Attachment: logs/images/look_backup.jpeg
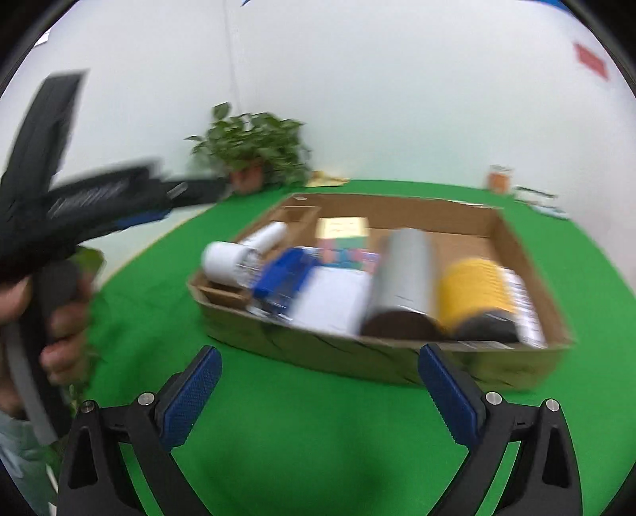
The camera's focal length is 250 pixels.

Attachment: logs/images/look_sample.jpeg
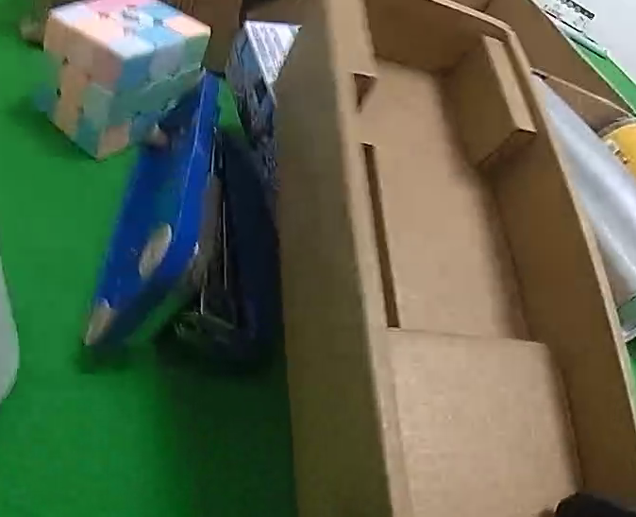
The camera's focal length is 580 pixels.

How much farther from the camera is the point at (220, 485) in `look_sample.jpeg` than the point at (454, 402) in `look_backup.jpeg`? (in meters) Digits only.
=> 0.090
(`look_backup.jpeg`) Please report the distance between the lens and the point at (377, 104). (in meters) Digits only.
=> 0.709
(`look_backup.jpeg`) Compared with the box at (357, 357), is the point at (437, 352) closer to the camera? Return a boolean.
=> True
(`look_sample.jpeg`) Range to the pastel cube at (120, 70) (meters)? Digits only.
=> 0.206
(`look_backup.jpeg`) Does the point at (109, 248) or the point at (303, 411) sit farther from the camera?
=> point at (109, 248)
